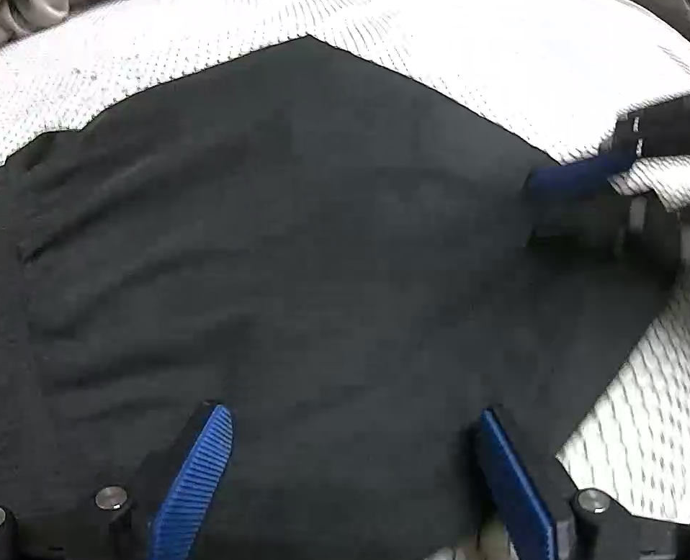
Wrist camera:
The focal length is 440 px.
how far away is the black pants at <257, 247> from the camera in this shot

approximately 17.3 cm

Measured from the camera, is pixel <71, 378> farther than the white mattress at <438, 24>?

no

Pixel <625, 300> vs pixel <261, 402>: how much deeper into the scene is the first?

approximately 2.5 cm

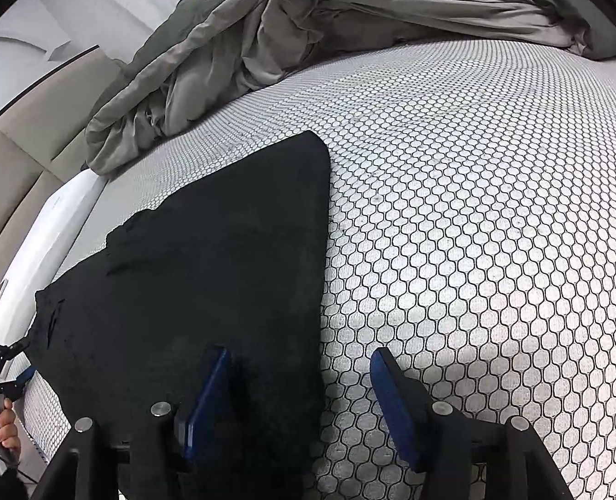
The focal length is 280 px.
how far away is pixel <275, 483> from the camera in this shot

approximately 9.5 cm

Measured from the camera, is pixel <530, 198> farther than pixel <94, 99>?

no

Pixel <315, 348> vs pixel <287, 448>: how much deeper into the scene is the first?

approximately 3.7 cm

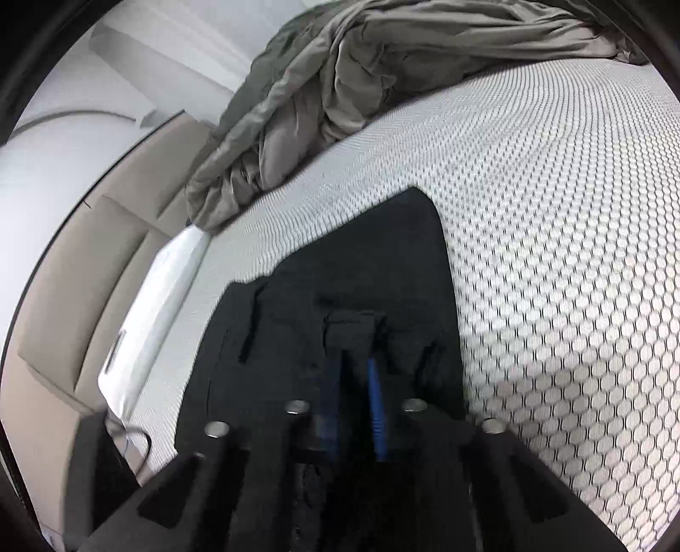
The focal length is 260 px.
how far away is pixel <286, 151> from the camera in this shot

approximately 58.4 cm

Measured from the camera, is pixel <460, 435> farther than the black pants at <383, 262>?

no

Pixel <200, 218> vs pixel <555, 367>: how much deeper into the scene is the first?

approximately 65.6 cm

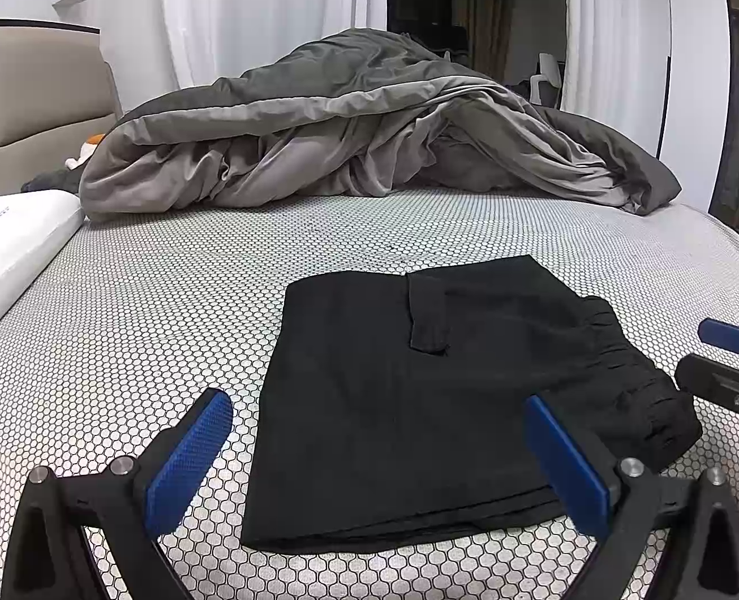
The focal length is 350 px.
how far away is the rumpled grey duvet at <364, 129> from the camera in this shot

approximately 63.3 cm

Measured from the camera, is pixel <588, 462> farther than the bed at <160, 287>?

no

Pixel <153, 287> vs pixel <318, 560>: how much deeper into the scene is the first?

approximately 24.6 cm

